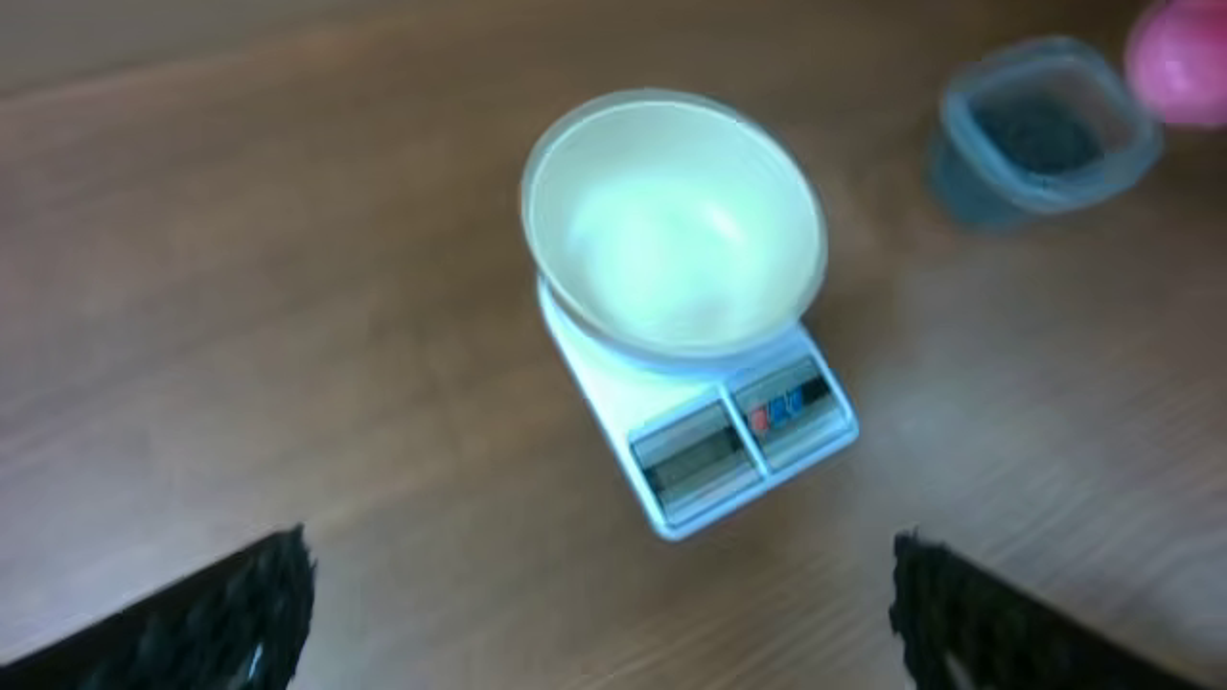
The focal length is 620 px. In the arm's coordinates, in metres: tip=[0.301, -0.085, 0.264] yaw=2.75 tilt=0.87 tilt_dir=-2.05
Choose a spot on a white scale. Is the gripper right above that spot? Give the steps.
White scale: pixel (717, 432)
Spot straight below the gripper: (560, 603)
Error right in the picture ≈ 0.093 m
Error up in the picture ≈ 0.098 m
Picture right, in the arm's axes = (cos(yaw), sin(yaw)) = (cos(2.75), sin(2.75)) = (-0.924, 0.382)
Picture up, in the arm's axes = (-sin(yaw), cos(yaw)) = (-0.382, -0.924)
Move = error right × picture right + error up × picture up = 0.093 × (-0.924, 0.382) + 0.098 × (-0.382, -0.924) = (-0.123, -0.055) m
Goal = tip + move = (0.301, -0.085) + (-0.123, -0.055) = (0.178, -0.140) m
Distance to move = √((-0.123)² + (-0.055)²) = 0.135 m
Lined up (within 0.02 m)? 0.135 ≥ 0.02, so no
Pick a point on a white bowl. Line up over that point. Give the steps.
White bowl: pixel (675, 229)
Spot straight below the gripper: (560, 603)
Error right in the picture ≈ 0.066 m
Error up in the picture ≈ 0.228 m
Picture right, in the arm's axes = (cos(yaw), sin(yaw)) = (cos(2.75), sin(2.75)) = (-0.924, 0.382)
Picture up, in the arm's axes = (-sin(yaw), cos(yaw)) = (-0.382, -0.924)
Move = error right × picture right + error up × picture up = 0.066 × (-0.924, 0.382) + 0.228 × (-0.382, -0.924) = (-0.148, -0.185) m
Goal = tip + move = (0.301, -0.085) + (-0.148, -0.185) = (0.153, -0.270) m
Distance to move = √((-0.148)² + (-0.185)²) = 0.237 m
Lined up before the move (within 0.02 m)? 0.237 ≥ 0.02, so no
